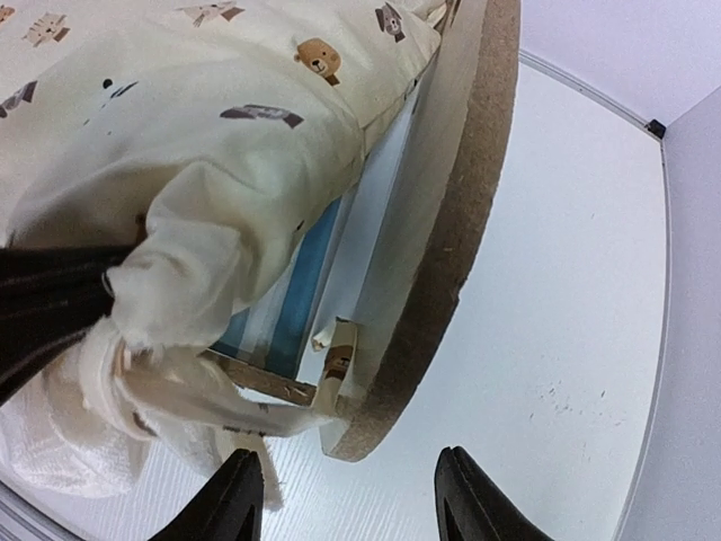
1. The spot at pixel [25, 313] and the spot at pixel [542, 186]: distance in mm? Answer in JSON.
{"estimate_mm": 449}
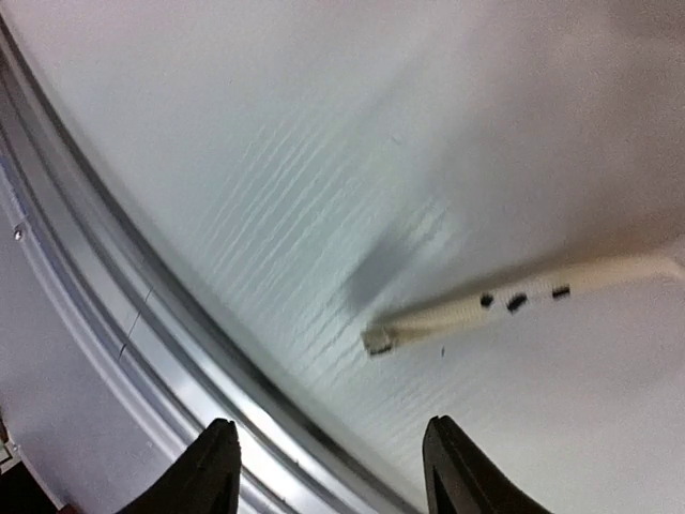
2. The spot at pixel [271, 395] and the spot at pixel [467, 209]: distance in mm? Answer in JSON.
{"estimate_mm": 115}
